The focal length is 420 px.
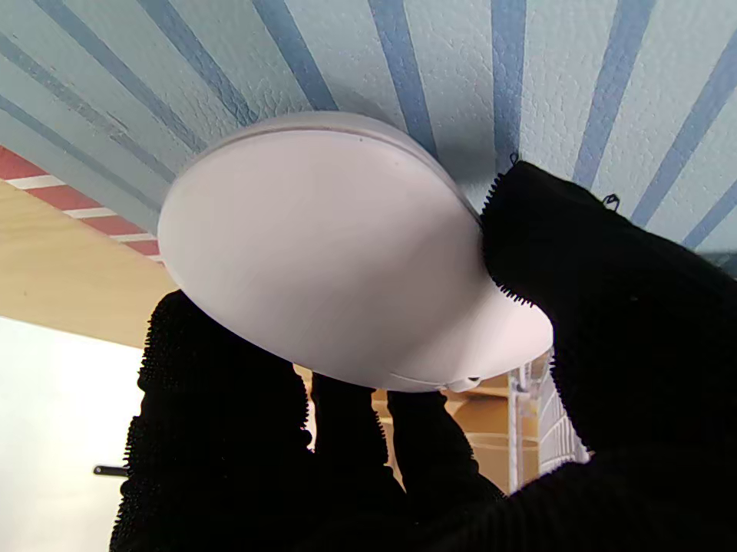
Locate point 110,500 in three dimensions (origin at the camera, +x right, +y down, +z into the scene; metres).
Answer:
(-0.400, 0.351, 0.672)

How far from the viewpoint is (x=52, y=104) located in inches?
3.95

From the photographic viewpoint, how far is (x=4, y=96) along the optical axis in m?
0.099

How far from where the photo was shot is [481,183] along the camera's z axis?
11.0 centimetres

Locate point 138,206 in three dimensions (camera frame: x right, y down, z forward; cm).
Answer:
(-7.6, -2.3, 14.4)

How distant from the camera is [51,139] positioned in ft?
0.372

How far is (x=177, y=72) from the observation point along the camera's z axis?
87 mm

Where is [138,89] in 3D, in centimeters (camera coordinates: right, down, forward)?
(-4.9, -4.0, 9.2)

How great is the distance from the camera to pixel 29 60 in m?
0.088

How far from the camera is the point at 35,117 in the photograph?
105mm

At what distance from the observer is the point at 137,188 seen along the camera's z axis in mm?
133

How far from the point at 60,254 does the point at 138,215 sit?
7.9 cm

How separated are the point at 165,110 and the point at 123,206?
0.061m

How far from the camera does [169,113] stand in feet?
0.324
